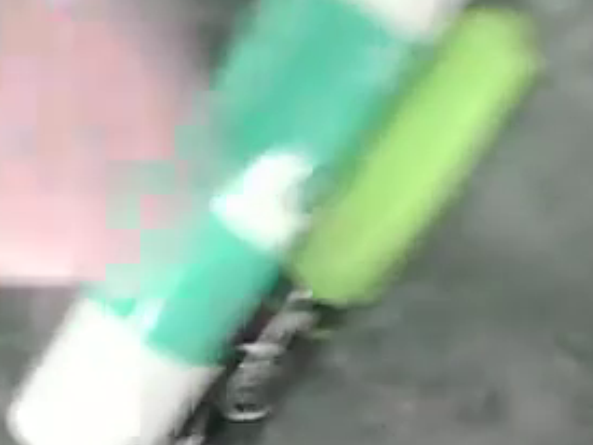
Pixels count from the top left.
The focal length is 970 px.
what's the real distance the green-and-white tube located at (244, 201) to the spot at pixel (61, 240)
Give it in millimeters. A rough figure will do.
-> 28 mm
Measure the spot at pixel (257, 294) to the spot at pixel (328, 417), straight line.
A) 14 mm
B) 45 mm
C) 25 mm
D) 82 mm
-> C
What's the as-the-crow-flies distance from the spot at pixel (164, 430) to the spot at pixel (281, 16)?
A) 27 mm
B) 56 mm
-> B
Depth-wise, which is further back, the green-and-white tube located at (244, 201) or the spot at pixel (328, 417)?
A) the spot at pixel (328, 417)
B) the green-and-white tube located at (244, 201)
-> A
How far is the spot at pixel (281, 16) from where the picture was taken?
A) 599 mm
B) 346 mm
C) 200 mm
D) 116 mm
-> D
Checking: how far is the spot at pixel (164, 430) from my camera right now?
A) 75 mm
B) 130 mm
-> B
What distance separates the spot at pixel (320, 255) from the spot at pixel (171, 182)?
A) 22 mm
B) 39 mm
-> A
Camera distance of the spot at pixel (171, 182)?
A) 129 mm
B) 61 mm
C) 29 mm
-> A
